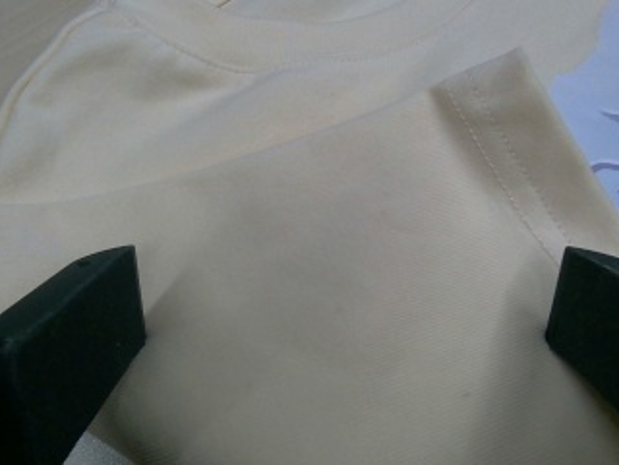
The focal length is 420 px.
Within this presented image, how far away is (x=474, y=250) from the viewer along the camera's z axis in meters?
0.092

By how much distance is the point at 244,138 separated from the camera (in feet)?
0.403

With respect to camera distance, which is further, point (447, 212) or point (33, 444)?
point (447, 212)

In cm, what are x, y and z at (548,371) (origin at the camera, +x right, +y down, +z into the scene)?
(4.7, 2.7, 8.3)

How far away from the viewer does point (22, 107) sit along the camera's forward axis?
119mm

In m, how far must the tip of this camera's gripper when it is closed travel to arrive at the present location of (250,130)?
0.047

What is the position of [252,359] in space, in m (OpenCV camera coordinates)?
(-0.012, 0.026, 0.086)

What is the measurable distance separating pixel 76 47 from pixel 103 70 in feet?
0.035

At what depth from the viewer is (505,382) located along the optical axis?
8.2 cm

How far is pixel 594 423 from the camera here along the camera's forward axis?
3.09 inches

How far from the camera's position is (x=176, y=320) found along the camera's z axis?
0.295 feet

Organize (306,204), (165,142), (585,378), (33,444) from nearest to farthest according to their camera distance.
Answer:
(33,444)
(585,378)
(306,204)
(165,142)

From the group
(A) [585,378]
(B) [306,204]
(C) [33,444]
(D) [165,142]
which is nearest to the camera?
(C) [33,444]

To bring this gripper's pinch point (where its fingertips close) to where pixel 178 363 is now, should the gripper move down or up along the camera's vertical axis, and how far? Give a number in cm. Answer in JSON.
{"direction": "down", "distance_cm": 1.9}

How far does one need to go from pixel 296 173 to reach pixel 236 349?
42 millimetres

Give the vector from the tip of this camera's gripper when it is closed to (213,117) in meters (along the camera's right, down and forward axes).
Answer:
(-0.038, -0.042, 0.014)

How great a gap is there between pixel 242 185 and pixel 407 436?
0.064m

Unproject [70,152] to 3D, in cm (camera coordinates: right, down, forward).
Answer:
(-6.9, -2.3, 12.0)

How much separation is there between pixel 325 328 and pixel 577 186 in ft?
0.217

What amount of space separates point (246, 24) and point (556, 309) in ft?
0.413

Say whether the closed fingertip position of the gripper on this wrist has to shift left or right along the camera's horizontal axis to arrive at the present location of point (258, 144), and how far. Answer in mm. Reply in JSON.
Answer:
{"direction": "left", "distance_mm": 24}

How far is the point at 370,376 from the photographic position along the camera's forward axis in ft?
0.275

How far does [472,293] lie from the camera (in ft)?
0.292

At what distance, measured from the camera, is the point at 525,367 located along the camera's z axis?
0.273 ft

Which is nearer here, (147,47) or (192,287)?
(192,287)

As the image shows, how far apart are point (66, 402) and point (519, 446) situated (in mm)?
78

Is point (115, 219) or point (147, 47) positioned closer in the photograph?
point (115, 219)
